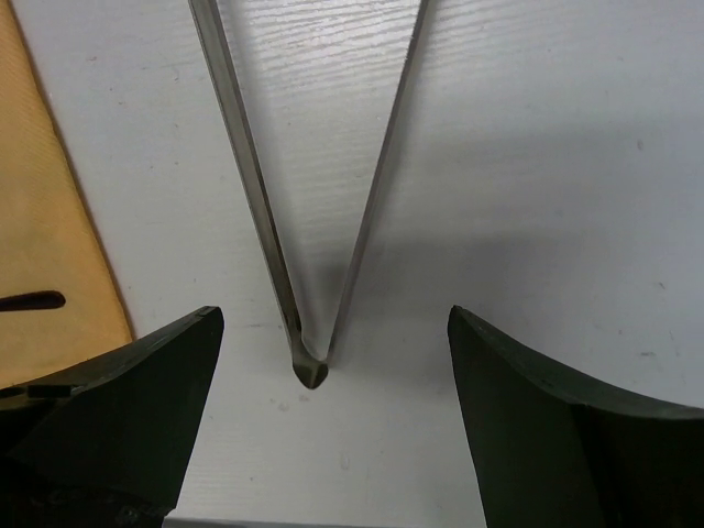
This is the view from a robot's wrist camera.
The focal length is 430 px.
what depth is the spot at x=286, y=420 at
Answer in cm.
The spot at x=286, y=420 sits about 26.1 centimeters away.

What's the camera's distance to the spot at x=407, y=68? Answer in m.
About 0.177 meters from the camera.

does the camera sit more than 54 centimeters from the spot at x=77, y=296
no

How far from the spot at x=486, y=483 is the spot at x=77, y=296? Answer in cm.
approx 23.9 centimeters

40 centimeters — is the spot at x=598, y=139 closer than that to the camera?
yes

